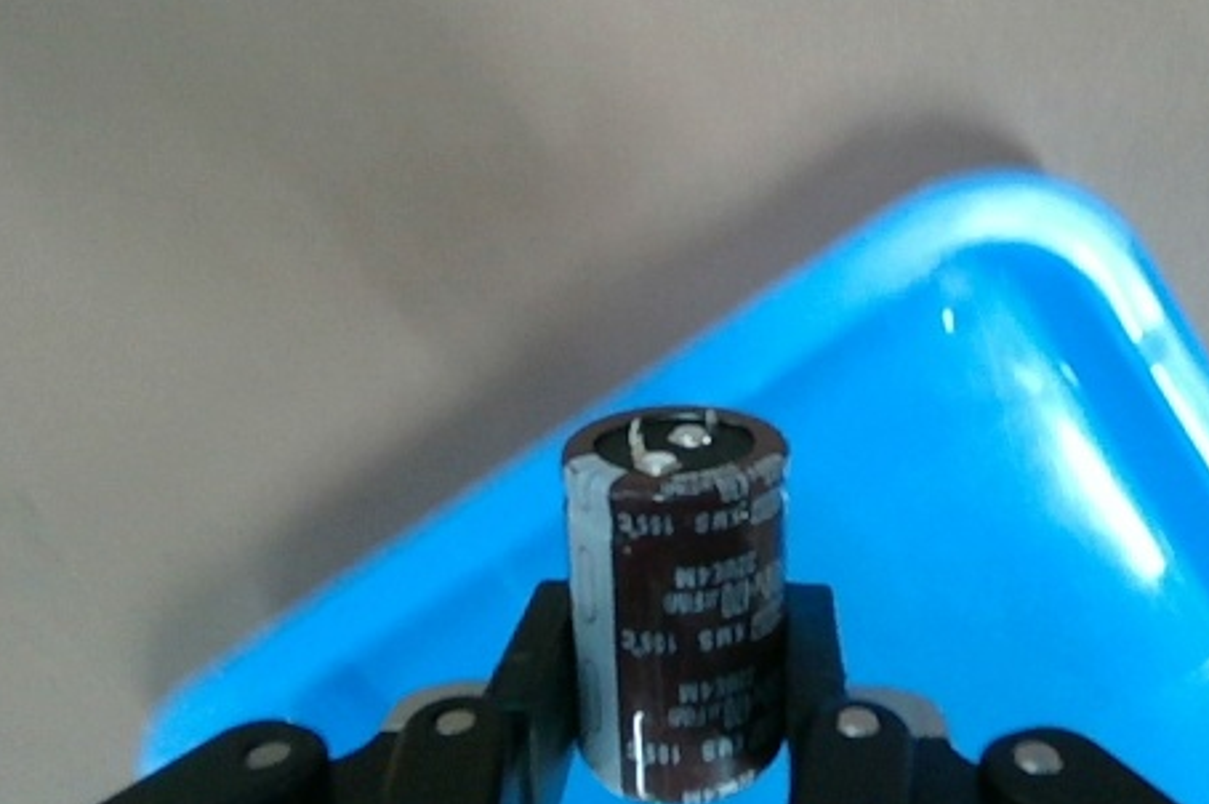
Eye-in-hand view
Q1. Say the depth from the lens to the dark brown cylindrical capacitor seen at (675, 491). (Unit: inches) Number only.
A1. 4.8

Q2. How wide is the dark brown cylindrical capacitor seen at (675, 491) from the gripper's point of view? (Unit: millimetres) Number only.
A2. 27

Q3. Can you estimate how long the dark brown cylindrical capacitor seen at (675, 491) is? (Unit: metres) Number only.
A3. 0.051

